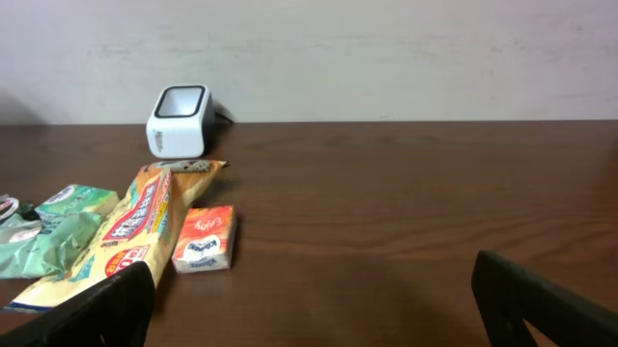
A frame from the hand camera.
| camera depth of pixel [453, 155] | 478 mm. |
| pixel [338, 101] depth from viewpoint | 592 mm. |
| further back: the orange pack near [206, 239] or pixel [470, 64] | Pixel [470, 64]. |
| pixel [575, 264] camera range | 293 mm. |
| camera depth of pixel [379, 181] | 427 mm. |
| pixel [210, 243] camera distance | 300 mm. |
